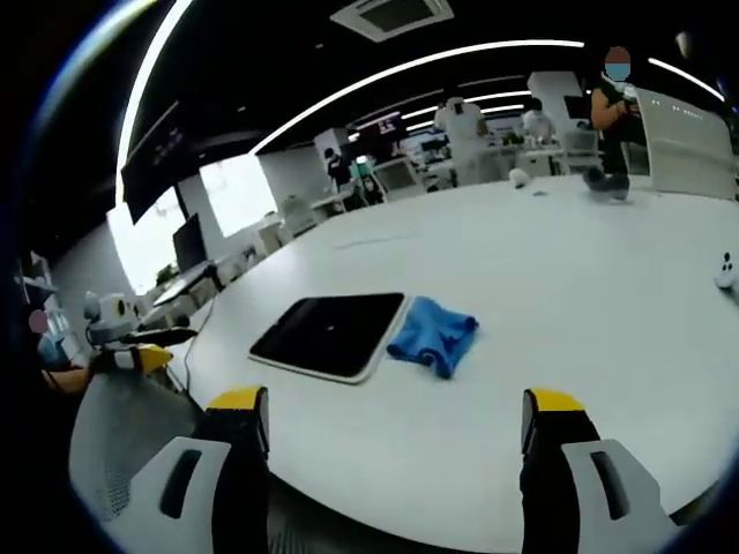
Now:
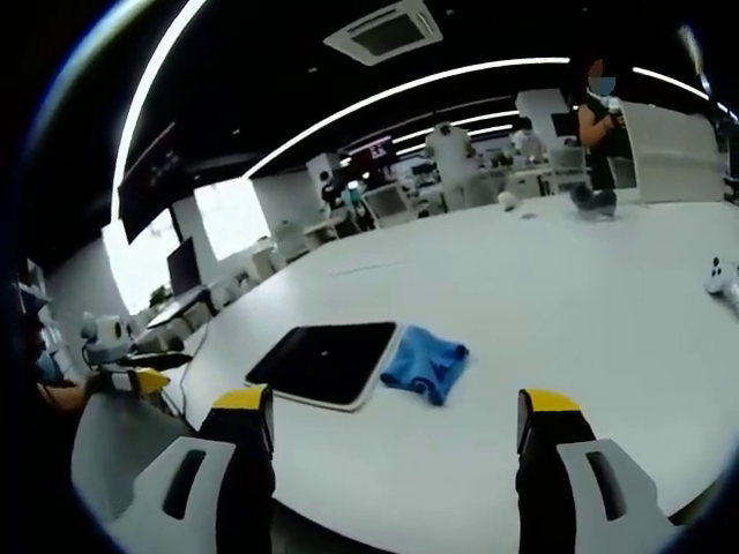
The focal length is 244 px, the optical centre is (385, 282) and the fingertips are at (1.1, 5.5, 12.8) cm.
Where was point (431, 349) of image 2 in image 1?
[440, 321]
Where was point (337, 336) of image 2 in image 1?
[344, 307]
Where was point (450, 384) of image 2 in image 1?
[459, 357]
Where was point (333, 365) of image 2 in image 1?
[338, 337]
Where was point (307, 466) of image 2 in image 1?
[308, 443]
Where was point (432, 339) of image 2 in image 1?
[441, 312]
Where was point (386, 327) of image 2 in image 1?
[393, 298]
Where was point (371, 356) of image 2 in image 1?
[377, 328]
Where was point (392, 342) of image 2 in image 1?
[398, 314]
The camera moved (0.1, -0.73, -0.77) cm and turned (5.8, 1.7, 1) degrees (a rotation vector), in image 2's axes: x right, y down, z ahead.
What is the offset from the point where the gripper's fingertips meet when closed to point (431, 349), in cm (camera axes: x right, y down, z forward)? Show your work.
Match in image 1: (440, 321)
Lens distortion: small
With the camera's turn undone = (440, 321) rotated by (-5.8, -1.7, -1) degrees = (434, 346)
Parallax in x = 434 - 431 = 3 px, too small to triangulate
Depth ~ 26.1 cm
Right of the camera ~ 5.1 cm
Down from the camera ~ 7.4 cm
From the fingertips = (right, down, depth) - fingertips = (5.1, 7.4, 26.1) - (1.1, 5.5, 12.8) = (4.0, 1.9, 13.3) cm
Between the fingers? no
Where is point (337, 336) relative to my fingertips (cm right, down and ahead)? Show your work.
Match in image 1: (344, 307)
Lens distortion: small
With the camera's turn undone = (344, 307) rotated by (-5.8, -1.7, -1) degrees = (336, 333)
Parallax in y = 333 - 336 = -3 px, too small to triangulate
Depth ~ 37.4 cm
Right of the camera ~ -7.5 cm
Down from the camera ~ 8.5 cm
From the fingertips = (right, down, depth) - fingertips = (-7.5, 8.5, 37.4) - (1.1, 5.5, 12.8) = (-8.6, 3.0, 24.6) cm
Between the fingers? no
